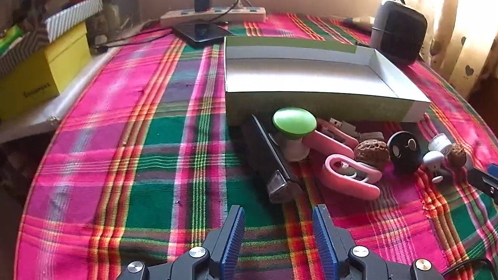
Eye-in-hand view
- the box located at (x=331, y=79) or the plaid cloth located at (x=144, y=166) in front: the plaid cloth
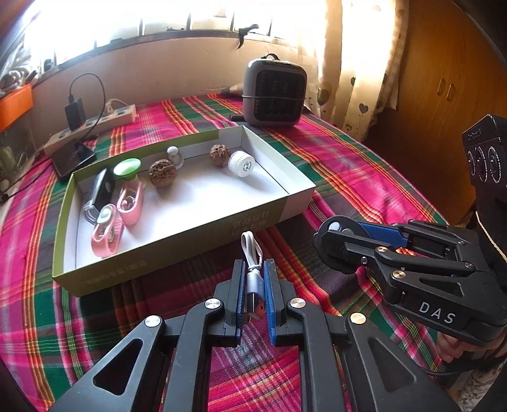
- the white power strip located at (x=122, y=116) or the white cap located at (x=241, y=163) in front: the white cap
